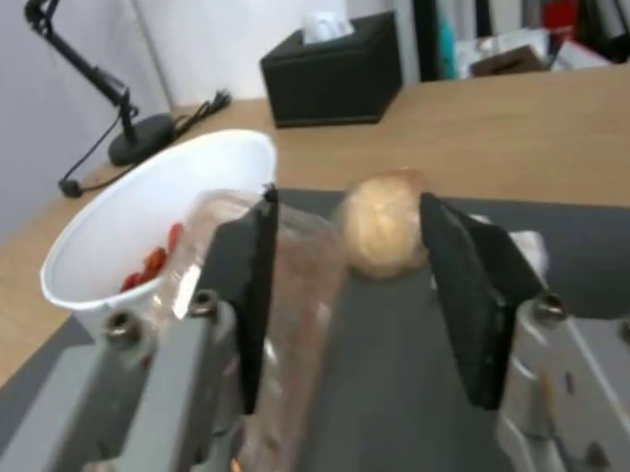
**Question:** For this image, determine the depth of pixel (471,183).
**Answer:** Around 43.6 cm.

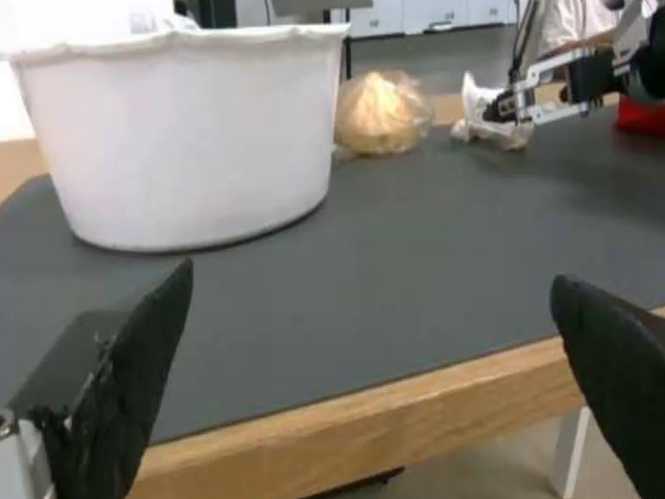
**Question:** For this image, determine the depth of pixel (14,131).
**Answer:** Around 70.7 cm.

